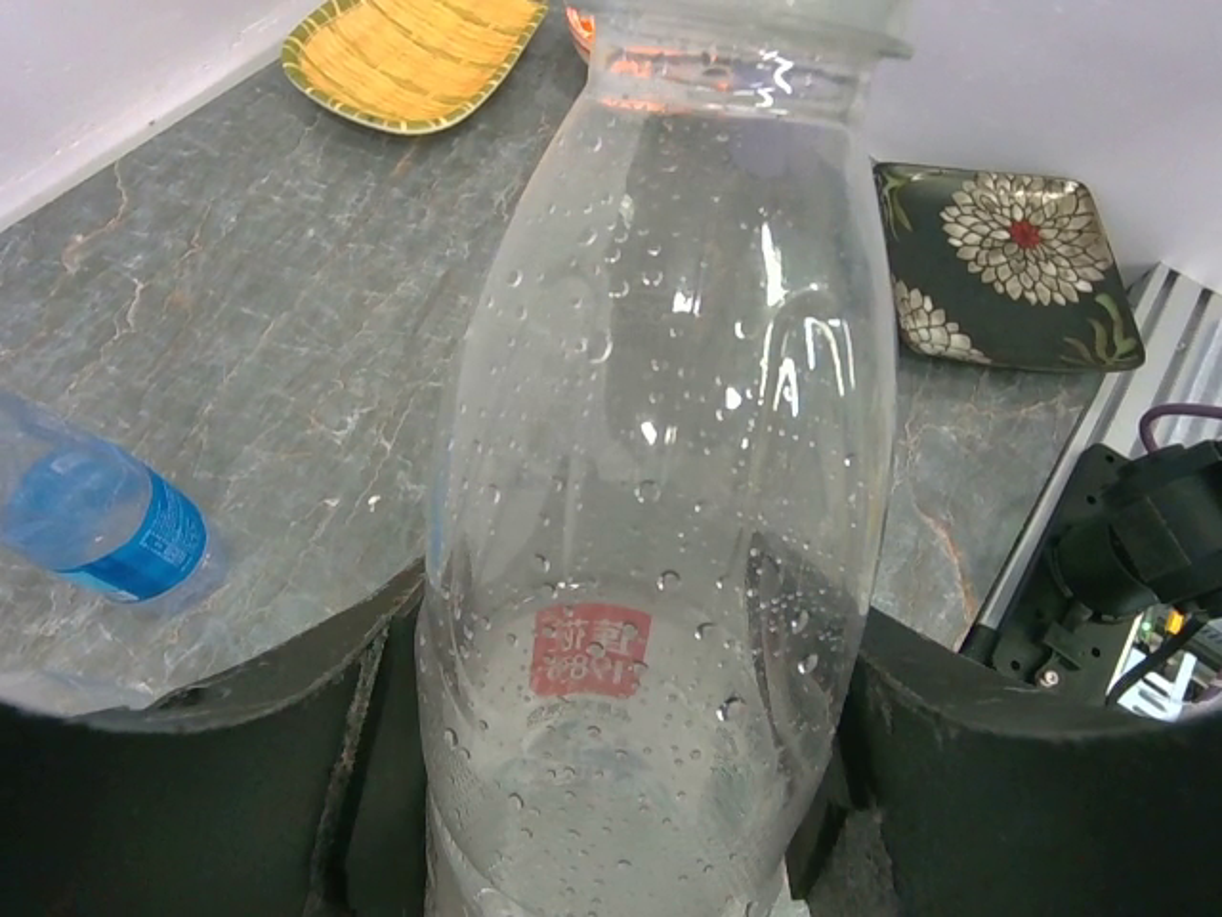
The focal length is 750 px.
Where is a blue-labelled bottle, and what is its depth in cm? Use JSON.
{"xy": [90, 514], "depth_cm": 32.1}
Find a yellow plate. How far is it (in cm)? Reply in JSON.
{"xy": [392, 65], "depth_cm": 62.9}
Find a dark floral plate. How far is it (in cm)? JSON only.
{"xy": [1003, 266], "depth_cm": 59.7}
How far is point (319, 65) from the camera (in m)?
0.600
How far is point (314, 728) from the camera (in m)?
0.068
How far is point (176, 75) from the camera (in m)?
0.600
